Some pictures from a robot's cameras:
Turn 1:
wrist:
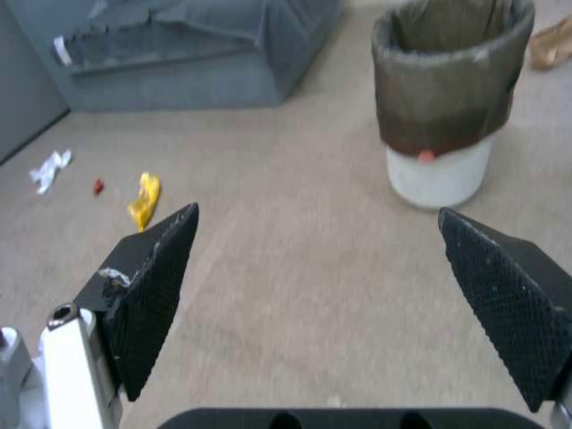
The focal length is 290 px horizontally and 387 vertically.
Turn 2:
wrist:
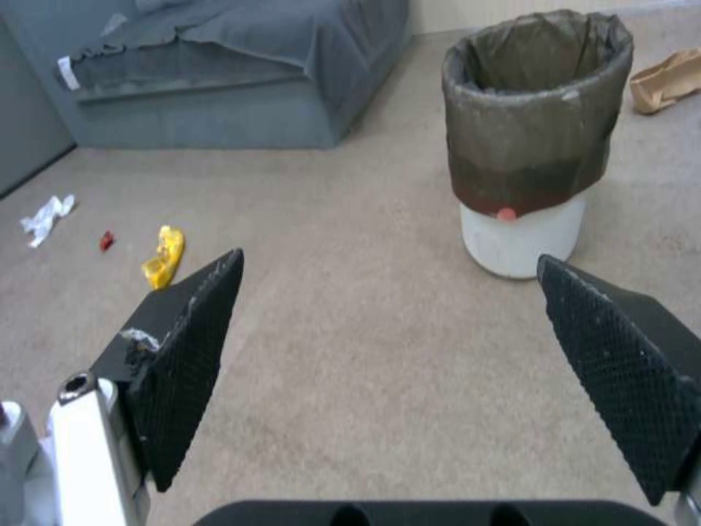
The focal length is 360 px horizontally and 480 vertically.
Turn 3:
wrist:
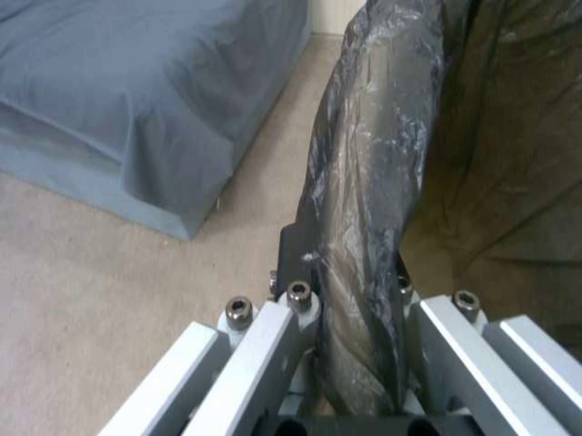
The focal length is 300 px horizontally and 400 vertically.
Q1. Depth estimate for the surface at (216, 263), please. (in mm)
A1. 604

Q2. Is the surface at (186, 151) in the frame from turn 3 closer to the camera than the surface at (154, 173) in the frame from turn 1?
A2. yes

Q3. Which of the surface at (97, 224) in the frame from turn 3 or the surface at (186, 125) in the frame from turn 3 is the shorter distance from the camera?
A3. surface at (186, 125) in the frame from turn 3

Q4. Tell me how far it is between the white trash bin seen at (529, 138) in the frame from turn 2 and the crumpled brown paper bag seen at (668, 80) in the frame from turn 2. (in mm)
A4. 632

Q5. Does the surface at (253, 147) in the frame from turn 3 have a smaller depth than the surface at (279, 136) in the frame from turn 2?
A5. yes

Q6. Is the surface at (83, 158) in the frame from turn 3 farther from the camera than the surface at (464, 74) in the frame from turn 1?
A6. yes

